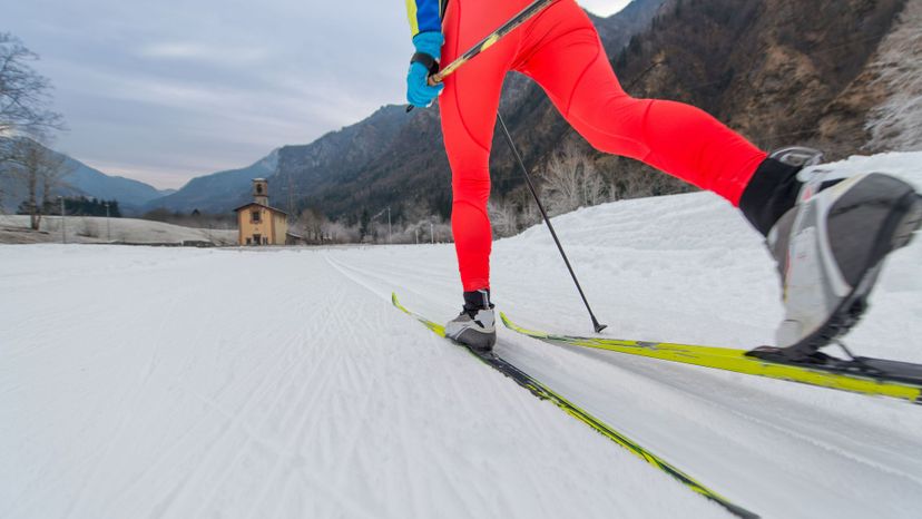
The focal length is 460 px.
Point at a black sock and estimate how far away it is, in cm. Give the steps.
Pixel: (770, 194)
Edge pixels: (753, 225), (786, 164)
Apparent size = sqrt((786 - 753)^2 + (225 - 164)^2) = 69 px
Physical size ≈ 12.0 cm
Distance = focal length * physical size / apparent size = 460 * 12.0 / 69 = 80.0 cm
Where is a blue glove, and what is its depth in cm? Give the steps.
Pixel: (421, 70)
Edge pixels: (418, 106), (430, 31)
Apparent size = sqrt((430 - 418)^2 + (106 - 31)^2) = 76 px
Physical size ≈ 20.4 cm
Distance = focal length * physical size / apparent size = 460 * 20.4 / 76 = 123.5 cm
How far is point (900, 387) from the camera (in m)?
0.633
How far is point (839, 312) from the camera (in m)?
0.682
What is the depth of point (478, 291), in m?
1.256
